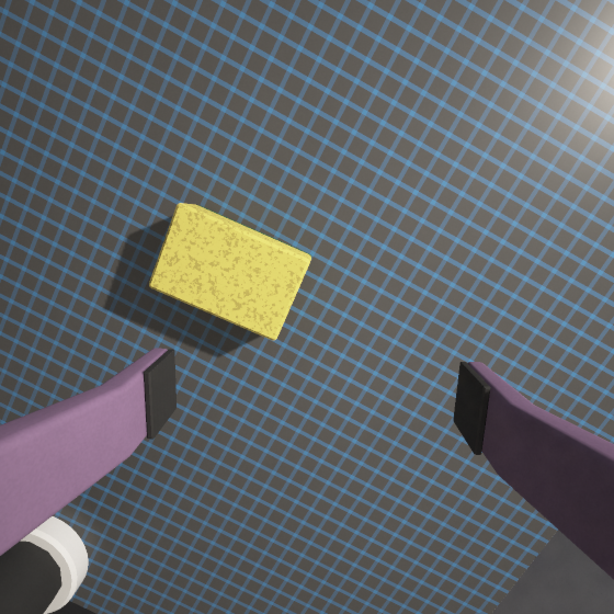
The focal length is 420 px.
You point straight at the sponge at pixel (229, 270) after moving 6 centimeters left and 2 centimeters up.
Along the gripper's own axes, the point at (371, 464) is offset from the fingertips by 4 centimeters right, 15 centimeters down and 18 centimeters forward.
With respect to the gripper tips, the lateral displacement of the point at (329, 405) is 1 centimeter right.
The along-axis distance from the fingertips to the sponge at pixel (229, 270) works out to 15 centimeters.
